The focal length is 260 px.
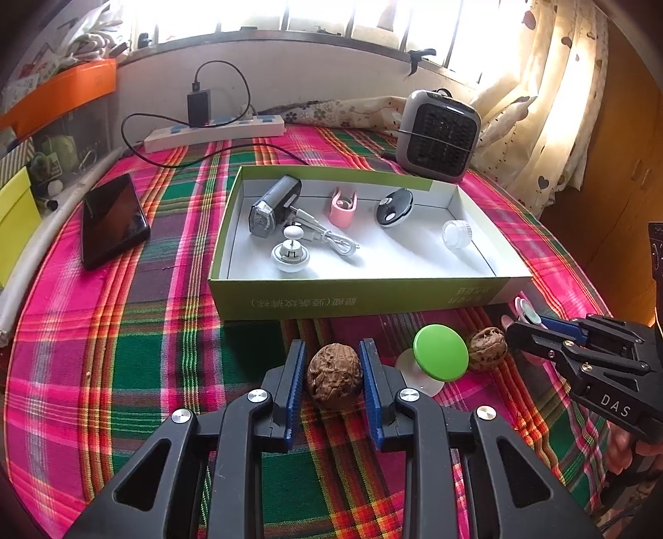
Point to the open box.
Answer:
(356, 297)

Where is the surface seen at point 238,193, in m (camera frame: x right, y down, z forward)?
(-0.081, -0.076, 0.203)

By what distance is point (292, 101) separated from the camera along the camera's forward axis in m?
0.444

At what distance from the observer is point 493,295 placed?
0.574ft

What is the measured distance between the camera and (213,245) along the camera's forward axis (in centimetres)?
18.6

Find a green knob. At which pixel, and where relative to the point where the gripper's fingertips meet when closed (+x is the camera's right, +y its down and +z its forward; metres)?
(441,359), offset (0.055, 0.004, -0.015)

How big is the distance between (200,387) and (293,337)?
0.062 meters

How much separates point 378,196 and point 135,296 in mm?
244

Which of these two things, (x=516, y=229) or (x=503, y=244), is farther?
(x=516, y=229)

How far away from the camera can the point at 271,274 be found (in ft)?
0.565

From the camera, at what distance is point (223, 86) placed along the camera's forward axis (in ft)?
1.227

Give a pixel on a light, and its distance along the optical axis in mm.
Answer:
[274, 205], 185 mm

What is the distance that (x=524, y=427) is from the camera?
11.6 cm

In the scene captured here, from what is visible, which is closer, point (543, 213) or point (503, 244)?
point (503, 244)

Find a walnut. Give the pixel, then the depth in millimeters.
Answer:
(334, 376), 98 millimeters

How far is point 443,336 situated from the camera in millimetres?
125

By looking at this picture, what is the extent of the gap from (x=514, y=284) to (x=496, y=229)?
68 millimetres

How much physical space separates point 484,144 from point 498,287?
0.506 meters

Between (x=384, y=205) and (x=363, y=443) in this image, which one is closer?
(x=363, y=443)

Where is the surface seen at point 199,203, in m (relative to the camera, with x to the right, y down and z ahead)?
(-0.132, -0.078, 0.223)

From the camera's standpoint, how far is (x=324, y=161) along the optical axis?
32.3 centimetres
